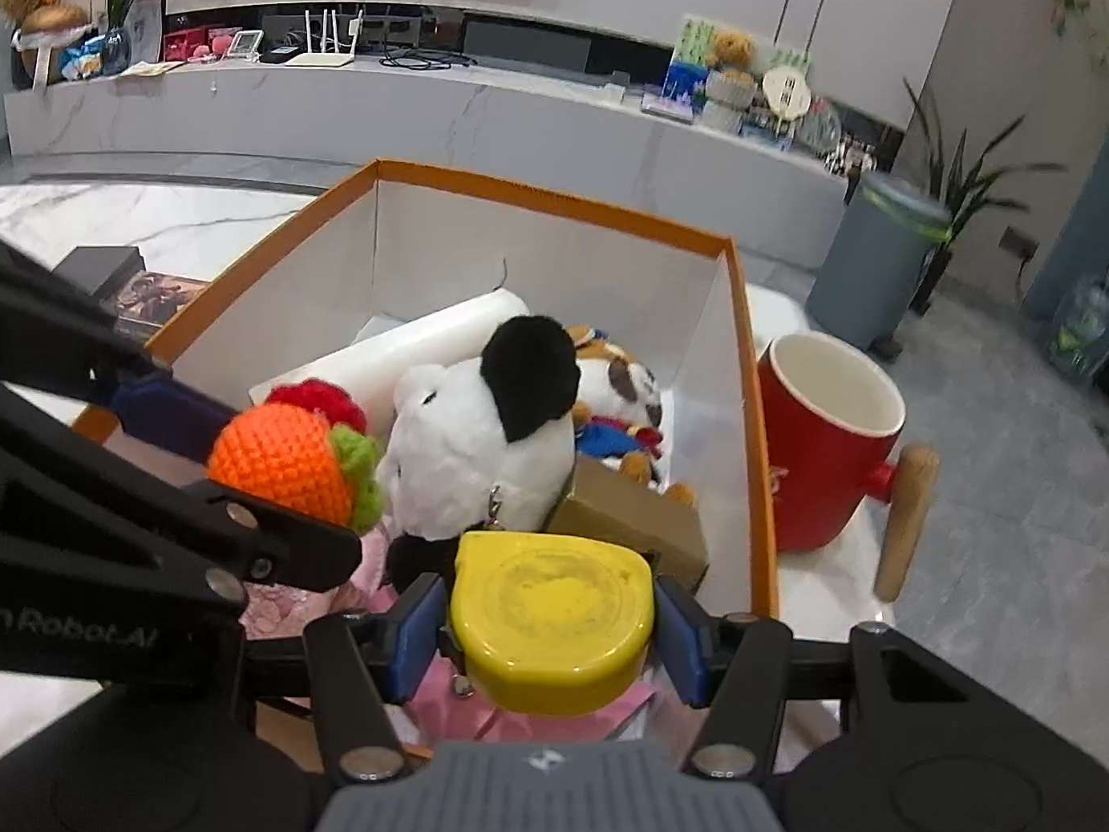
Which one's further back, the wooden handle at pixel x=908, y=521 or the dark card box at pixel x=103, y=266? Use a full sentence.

Of the wooden handle at pixel x=908, y=521 and the dark card box at pixel x=103, y=266, the one with the larger depth is the dark card box.

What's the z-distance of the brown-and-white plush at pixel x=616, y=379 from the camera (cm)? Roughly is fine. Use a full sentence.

In camera coordinates, the brown-and-white plush at pixel x=616, y=379 has a depth of 28 cm.

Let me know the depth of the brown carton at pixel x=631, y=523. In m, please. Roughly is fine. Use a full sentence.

The camera sees the brown carton at pixel x=631, y=523 at a depth of 0.20 m.

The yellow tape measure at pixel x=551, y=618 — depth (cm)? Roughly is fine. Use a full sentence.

From the lens, the yellow tape measure at pixel x=551, y=618 is about 11 cm away.

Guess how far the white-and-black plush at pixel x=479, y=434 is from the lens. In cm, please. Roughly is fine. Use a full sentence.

Looking through the camera, the white-and-black plush at pixel x=479, y=434 is about 19 cm away.

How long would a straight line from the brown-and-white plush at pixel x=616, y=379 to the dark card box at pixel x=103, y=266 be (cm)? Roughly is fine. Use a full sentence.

The brown-and-white plush at pixel x=616, y=379 and the dark card box at pixel x=103, y=266 are 38 cm apart.

